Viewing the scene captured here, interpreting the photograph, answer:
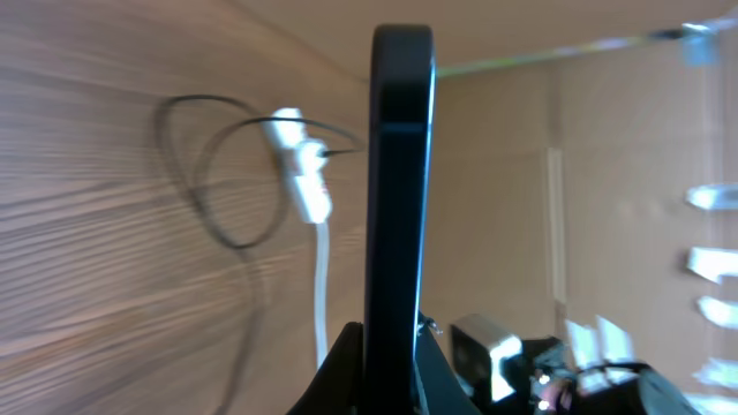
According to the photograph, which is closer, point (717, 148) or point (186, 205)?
point (186, 205)

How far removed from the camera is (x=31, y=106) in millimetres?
313

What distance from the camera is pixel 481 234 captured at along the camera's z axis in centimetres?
98.7

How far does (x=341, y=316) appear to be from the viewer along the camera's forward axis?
79.5 cm

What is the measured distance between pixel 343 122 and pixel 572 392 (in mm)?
702

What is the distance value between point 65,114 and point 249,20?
0.328 meters

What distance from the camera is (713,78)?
0.781 meters

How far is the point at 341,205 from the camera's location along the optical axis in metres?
0.828

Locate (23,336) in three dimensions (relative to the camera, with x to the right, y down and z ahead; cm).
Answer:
(-27.9, 10.3, 29.9)

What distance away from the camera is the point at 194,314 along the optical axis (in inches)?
17.72

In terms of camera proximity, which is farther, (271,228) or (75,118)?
(271,228)

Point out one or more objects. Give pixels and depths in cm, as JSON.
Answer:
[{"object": "socket", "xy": [299, 173], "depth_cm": 61.3}, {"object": "phone", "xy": [401, 173], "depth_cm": 5.9}]

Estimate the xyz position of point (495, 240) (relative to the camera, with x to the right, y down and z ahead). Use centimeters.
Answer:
(32.6, 8.3, 97.5)

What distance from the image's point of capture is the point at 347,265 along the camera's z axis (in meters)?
0.836

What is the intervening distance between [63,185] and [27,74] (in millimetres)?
95

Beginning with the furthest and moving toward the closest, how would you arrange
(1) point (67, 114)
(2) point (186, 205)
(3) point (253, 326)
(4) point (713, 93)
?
(4) point (713, 93), (3) point (253, 326), (2) point (186, 205), (1) point (67, 114)

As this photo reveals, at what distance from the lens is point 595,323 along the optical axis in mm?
901

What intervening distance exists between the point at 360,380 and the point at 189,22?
53.0 centimetres
